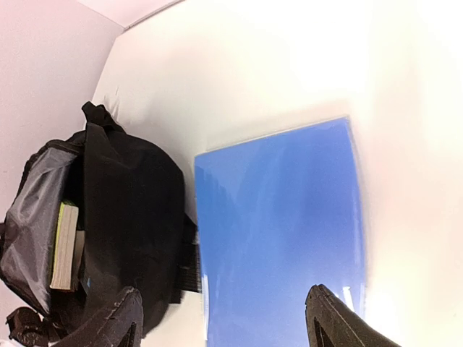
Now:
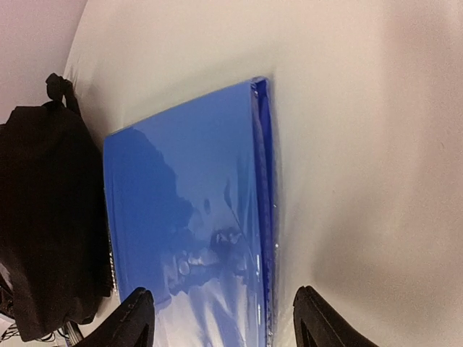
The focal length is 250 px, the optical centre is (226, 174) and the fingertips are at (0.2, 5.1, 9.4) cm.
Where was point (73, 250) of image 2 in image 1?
[165, 254]
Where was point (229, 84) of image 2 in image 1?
[316, 121]
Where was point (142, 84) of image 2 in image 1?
[216, 118]
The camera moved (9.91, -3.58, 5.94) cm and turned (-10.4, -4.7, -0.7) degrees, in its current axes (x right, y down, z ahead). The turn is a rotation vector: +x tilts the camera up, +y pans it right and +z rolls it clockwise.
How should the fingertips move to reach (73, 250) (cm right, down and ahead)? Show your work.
In image 1: (165, 254)
Lens distortion: too large to triangulate
Depth ≈ 19.4 cm
Right of the camera ≈ -14.2 cm
Down from the camera ≈ 7.1 cm
Offset = (right, down, depth) − fingertips = (-14.2, 7.1, 19.4) − (0.2, 5.1, 9.4) = (-14.4, 2.0, 10.0) cm
Between the fingers? no
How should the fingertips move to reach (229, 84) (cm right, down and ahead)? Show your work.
In image 1: (316, 121)
Lens distortion: too large to triangulate
Depth ≈ 13.6 cm
Right of the camera ≈ 0.2 cm
Down from the camera ≈ -5.1 cm
Offset = (right, down, depth) − fingertips = (0.2, -5.1, 13.6) − (0.2, 5.1, 9.4) = (0.0, -10.2, 4.2) cm
Between the fingers? no
